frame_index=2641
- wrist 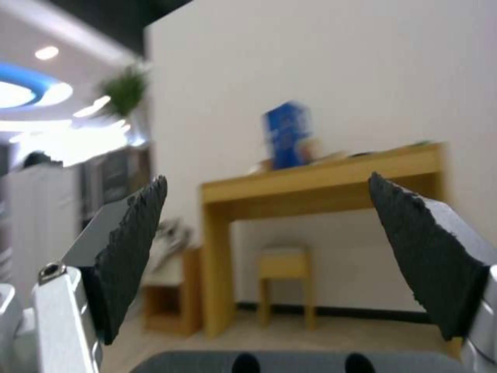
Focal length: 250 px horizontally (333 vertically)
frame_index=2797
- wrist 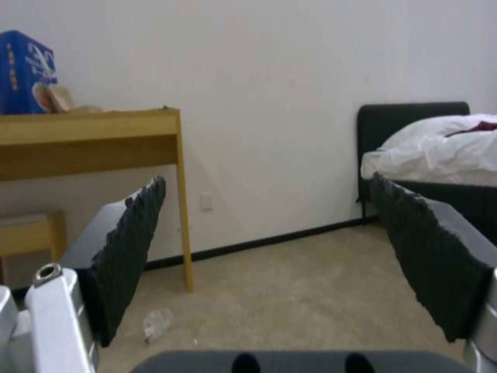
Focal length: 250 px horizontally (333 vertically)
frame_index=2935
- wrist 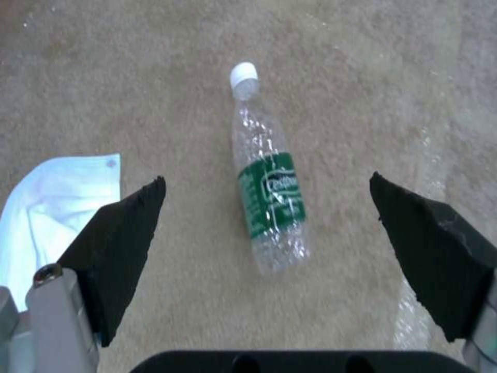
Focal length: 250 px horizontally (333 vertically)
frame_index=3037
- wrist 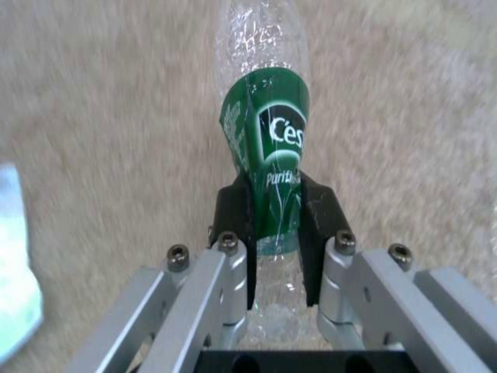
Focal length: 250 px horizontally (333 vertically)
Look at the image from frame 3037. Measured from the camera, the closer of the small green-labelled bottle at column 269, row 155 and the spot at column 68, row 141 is the small green-labelled bottle at column 269, row 155.
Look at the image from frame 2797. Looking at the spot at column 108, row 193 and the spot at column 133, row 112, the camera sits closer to the spot at column 133, row 112.
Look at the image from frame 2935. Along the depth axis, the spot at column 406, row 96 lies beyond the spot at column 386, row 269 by 0.06 meters.
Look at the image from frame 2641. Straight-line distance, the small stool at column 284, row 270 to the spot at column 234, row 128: 0.96 meters.
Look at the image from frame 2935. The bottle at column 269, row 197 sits 0.24 meters from the camera.
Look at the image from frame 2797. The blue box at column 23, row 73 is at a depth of 1.24 meters.
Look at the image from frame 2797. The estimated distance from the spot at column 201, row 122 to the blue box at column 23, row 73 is 0.99 meters.
